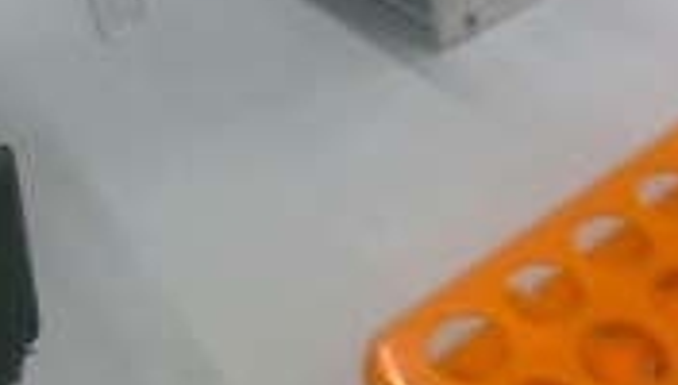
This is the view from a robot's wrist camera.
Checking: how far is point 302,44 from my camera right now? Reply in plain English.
I'd estimate 14.1 in.
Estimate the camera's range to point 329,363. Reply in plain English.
That's 9.3 in.
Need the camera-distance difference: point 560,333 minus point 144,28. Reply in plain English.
Close to -8.1 in.
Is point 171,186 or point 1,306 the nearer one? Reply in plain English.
Point 1,306 is nearer.
